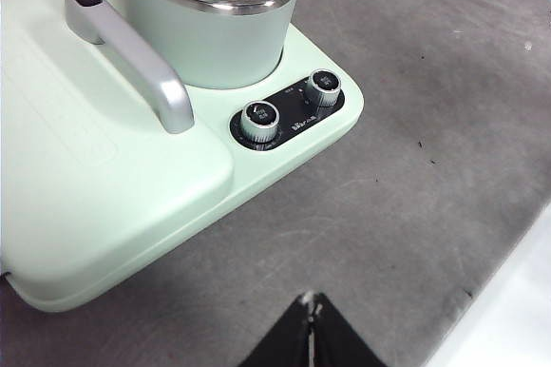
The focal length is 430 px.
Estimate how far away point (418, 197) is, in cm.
47.0
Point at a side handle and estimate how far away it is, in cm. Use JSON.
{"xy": [91, 16], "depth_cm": 31.7}
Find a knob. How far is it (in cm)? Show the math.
Pixel: (324, 86)
Edge pixels: (307, 82), (339, 93)
Span in pixels = sqrt((339 - 307)^2 + (93 - 82)^2) = 34 px
Physical span: about 3.3 cm
Distance from the camera = focal length * physical span / span in pixels = 430 * 3.3 / 34 = 41.7 cm
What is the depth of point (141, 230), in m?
0.288
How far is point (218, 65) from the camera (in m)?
0.378
